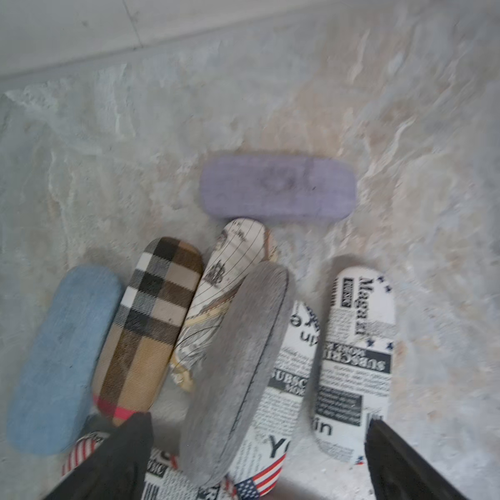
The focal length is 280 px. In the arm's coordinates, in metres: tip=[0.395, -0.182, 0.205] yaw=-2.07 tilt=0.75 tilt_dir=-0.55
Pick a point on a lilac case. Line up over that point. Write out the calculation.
Lilac case: pixel (258, 186)
Going straight down, the gripper lands at: (254, 383)
Error right in the picture ≈ 0.003 m
Error up in the picture ≈ 0.167 m
Picture right, in the arm's axes = (cos(yaw), sin(yaw)) = (cos(-2.07), sin(-2.07)) = (-0.479, -0.878)
Picture up, in the arm's axes = (-sin(yaw), cos(yaw)) = (0.878, -0.479)
Move = error right × picture right + error up × picture up = 0.003 × (-0.479, -0.878) + 0.167 × (0.878, -0.479) = (0.145, -0.083) m
Target = tip + move = (0.395, -0.182) + (0.145, -0.083) = (0.540, -0.265) m
Length of the move = √(0.145² + (-0.083)²) = 0.167 m
Lined up before the move (within 0.02 m)? 0.167 ≥ 0.02, so no
